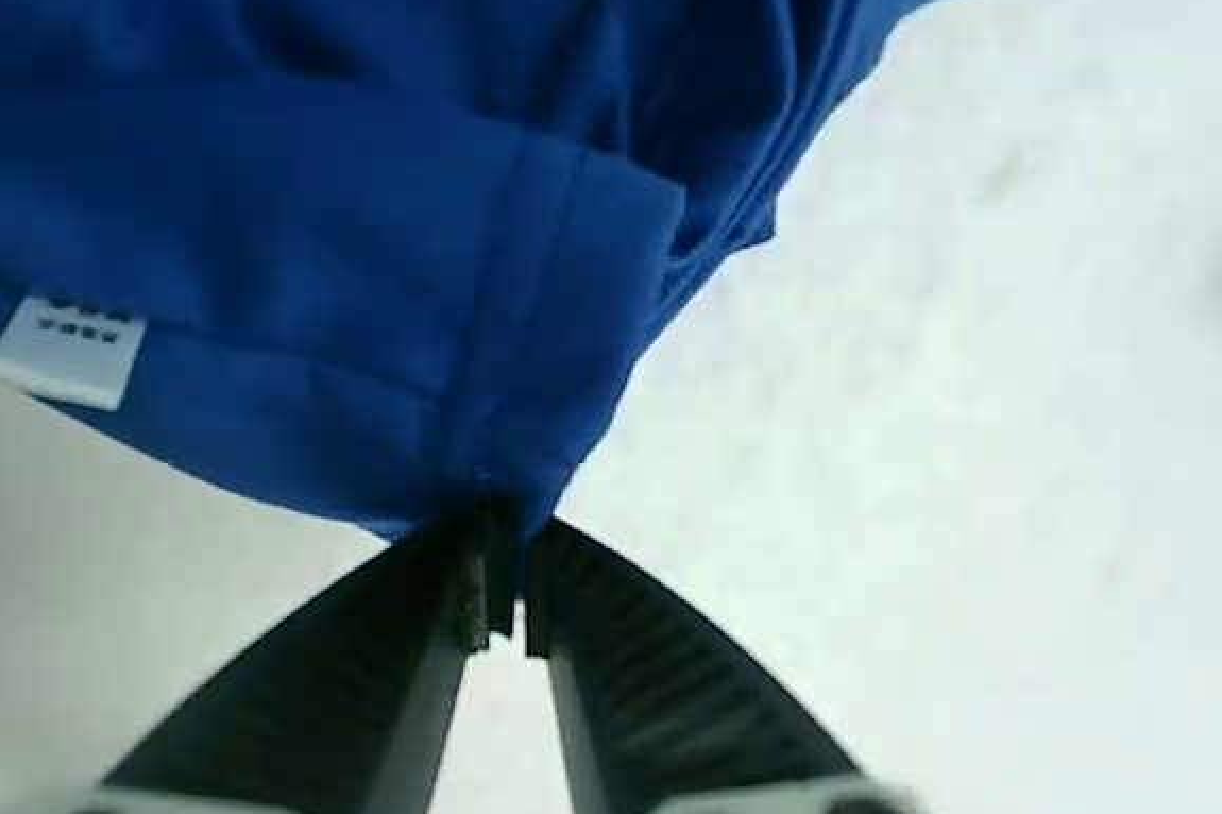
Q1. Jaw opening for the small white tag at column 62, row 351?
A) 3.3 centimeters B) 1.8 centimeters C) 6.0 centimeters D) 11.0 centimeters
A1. B)

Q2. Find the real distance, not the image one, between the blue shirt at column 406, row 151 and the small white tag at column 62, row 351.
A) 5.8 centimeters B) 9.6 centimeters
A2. A)

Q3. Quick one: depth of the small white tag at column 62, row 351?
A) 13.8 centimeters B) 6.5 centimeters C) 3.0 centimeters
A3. A)

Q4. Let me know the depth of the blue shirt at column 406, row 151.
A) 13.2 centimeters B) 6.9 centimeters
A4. A)

